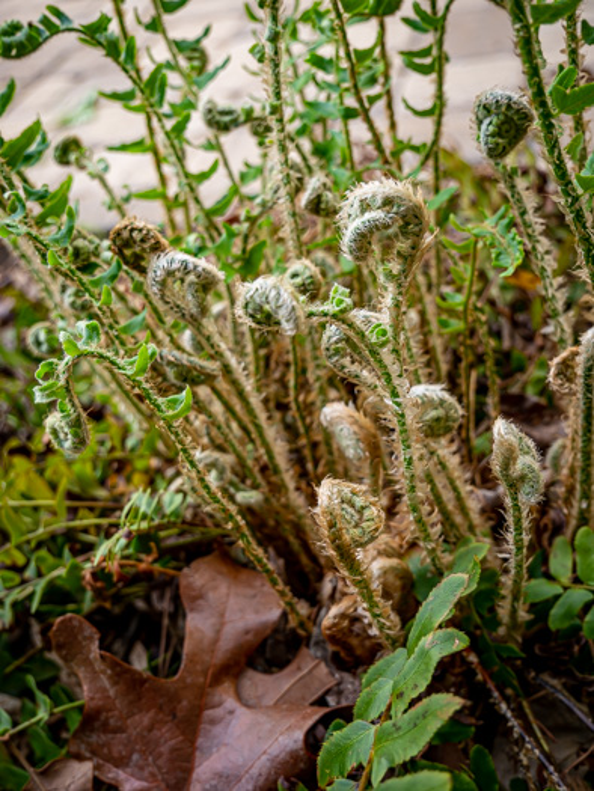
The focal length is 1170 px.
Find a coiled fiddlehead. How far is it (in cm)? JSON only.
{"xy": [517, 513], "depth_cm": 50.6}
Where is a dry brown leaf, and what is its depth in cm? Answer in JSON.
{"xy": [201, 696], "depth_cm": 60.4}
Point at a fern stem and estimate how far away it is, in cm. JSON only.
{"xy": [213, 491], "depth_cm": 53.8}
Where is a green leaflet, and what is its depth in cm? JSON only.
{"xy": [410, 732], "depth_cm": 44.3}
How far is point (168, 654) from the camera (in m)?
0.69
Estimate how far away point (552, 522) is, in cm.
66.5
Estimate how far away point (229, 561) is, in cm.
65.7
